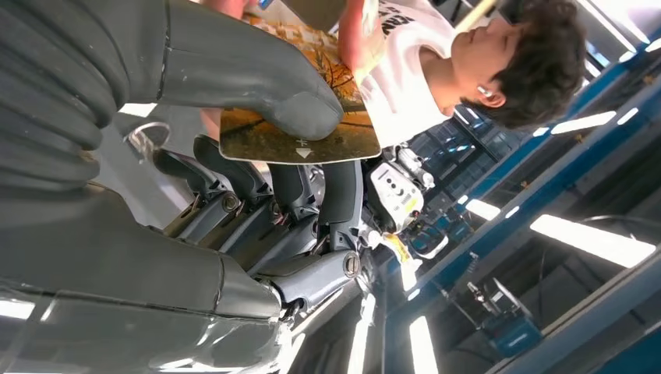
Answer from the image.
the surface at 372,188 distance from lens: 2.06 m
